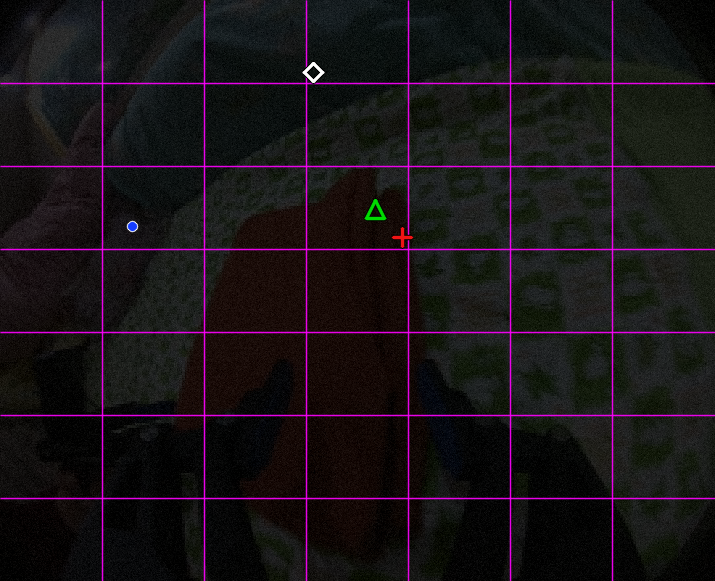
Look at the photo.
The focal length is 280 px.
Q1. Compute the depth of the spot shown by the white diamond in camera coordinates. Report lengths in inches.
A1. Roughly 11.6 inches.

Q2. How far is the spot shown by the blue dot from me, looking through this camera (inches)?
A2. Roughly 22.4 inches.

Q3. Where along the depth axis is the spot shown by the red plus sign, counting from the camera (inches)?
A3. Roughly 8.3 inches.

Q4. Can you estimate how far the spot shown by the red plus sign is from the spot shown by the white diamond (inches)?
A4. Roughly 11.8 inches.

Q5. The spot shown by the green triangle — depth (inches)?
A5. Roughly 8.9 inches.

